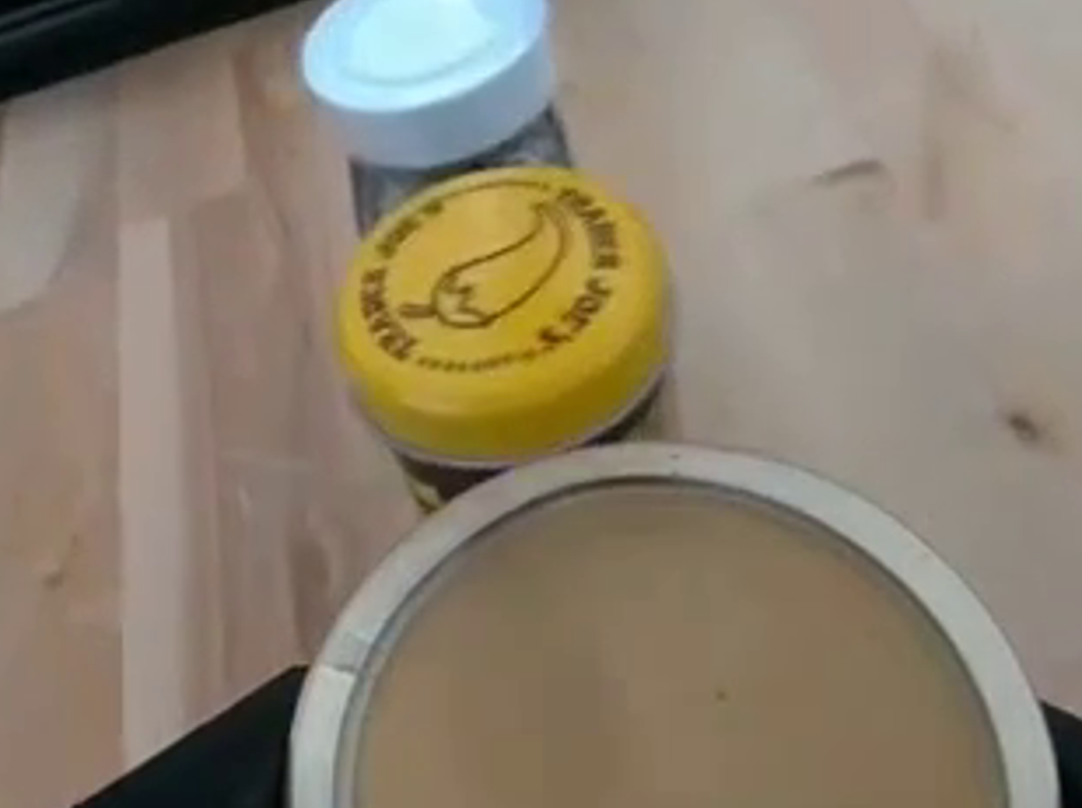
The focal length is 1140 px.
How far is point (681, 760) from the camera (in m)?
0.09
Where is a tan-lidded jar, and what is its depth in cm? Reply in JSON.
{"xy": [670, 781], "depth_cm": 8.6}
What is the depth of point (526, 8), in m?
0.20
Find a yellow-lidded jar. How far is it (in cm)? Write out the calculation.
Pixel: (498, 320)
Endpoints: (351, 376), (664, 263)
Span in pixels = sqrt((664 - 351)^2 + (376 - 263)^2) = 333 px
Actual span ≈ 4.7 cm
Distance from the camera = focal length * actual span / span in pixels = 1140 * 4.7 / 333 = 16.1 cm
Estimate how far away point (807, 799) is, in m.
0.09
